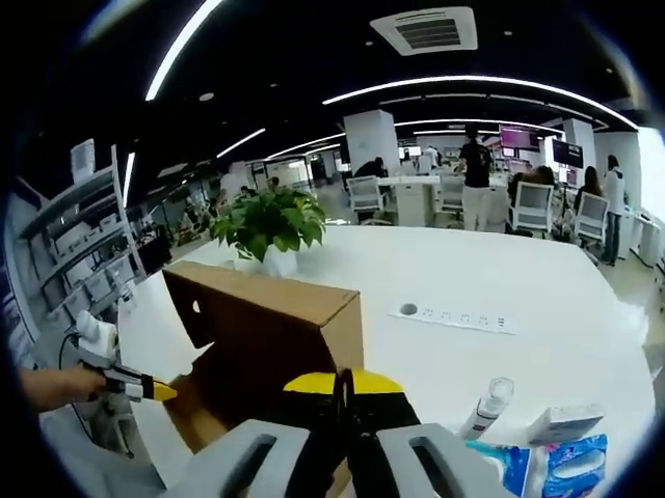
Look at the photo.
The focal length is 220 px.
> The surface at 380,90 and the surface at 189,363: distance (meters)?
They're about 5.392 meters apart.
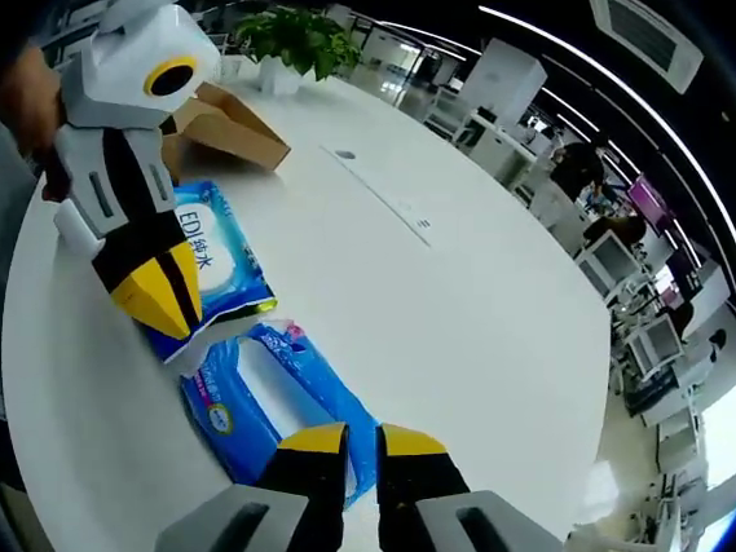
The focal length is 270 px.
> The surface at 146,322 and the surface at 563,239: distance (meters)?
They're about 3.036 meters apart.
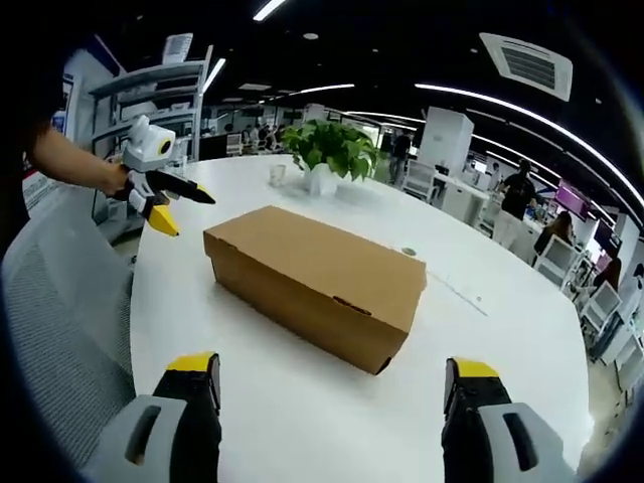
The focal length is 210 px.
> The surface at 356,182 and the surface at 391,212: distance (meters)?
They're about 0.427 meters apart.
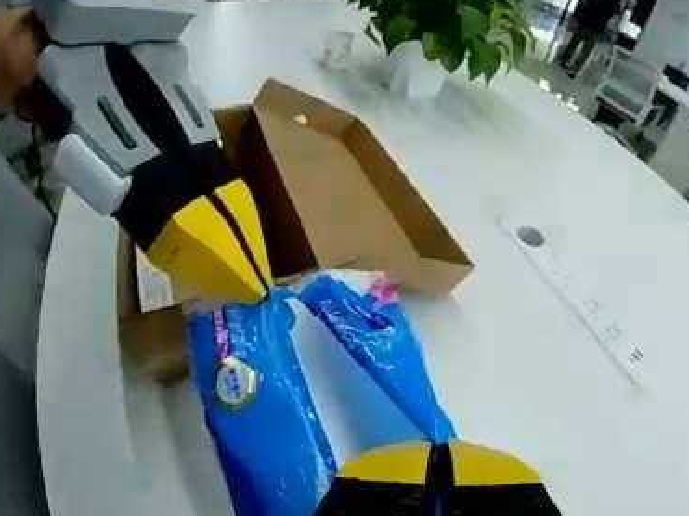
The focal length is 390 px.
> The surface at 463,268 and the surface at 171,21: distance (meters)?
They're about 0.307 meters apart.
